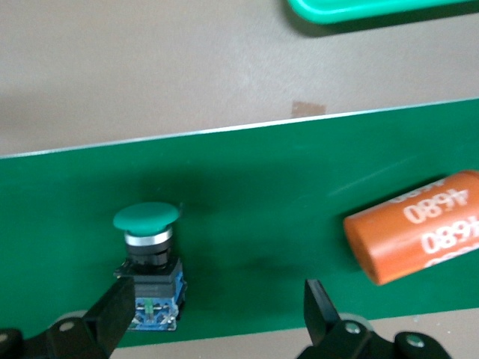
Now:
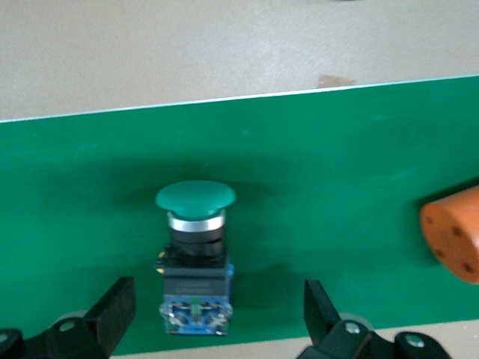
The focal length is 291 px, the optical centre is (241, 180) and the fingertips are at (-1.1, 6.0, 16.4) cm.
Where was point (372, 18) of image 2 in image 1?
[338, 51]
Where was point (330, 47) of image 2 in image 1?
[301, 77]
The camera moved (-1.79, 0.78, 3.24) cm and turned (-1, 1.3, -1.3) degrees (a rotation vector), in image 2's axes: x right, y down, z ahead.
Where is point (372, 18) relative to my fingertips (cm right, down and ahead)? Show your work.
In image 1: (338, 51)
Lens distortion: small
Corrected for the turn = (338, 51) rotated by (1, -1.3, 1.3) degrees = (334, 48)
Parallax in x = 334 - 372 = -38 px
Pixels from centre = 334 - 241 = 93 px
Depth = (focal length * move right - pixels from centre * move ahead) / parallax = (291 * (-1.79) - 93 * 3.24) / (-38) = (-520.89 - 301.32) / (-38) = -822.21 / (-38) = 21.6 cm
Right of the camera ≈ 9.9 cm
Down from the camera ≈ -12.2 cm
Offset = (right, down, depth) - fingertips = (9.9, -12.2, 21.6) - (-1.1, 6.0, 16.4) = (11.0, -18.2, 5.2) cm
If I closed now, would that point be between the fingertips? no
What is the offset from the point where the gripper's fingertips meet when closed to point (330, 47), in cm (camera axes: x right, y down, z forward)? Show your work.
In image 1: (301, 77)
Lens distortion: small
Corrected for the turn = (301, 77) rotated by (1, -1.3, 1.3) degrees = (297, 73)
Parallax in x = 297 - 330 = -33 px
Pixels from centre = 297 - 241 = 56 px
Depth = (focal length * move right - pixels from centre * move ahead) / parallax = (291 * (-1.79) - 56 * 3.24) / (-33) = (-520.89 - 181.44) / (-33) = -702.33 / (-33) = 21.3 cm
Right of the camera ≈ 6.6 cm
Down from the camera ≈ -9.9 cm
Offset = (right, down, depth) - fingertips = (6.6, -9.9, 21.3) - (-1.1, 6.0, 16.4) = (7.7, -15.9, 4.9) cm
If I closed now, would that point be between the fingertips? no
